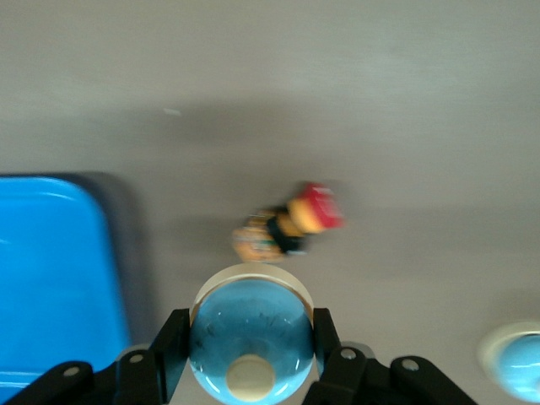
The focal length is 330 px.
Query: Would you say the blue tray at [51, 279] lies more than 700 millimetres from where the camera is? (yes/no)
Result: no
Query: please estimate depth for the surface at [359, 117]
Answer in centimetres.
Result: 24.5 centimetres
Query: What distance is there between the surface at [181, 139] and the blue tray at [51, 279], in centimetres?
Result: 19.6 centimetres
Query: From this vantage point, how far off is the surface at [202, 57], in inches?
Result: 9.6 inches
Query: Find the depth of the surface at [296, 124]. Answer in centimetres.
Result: 25.2 centimetres
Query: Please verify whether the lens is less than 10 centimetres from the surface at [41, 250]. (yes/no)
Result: no
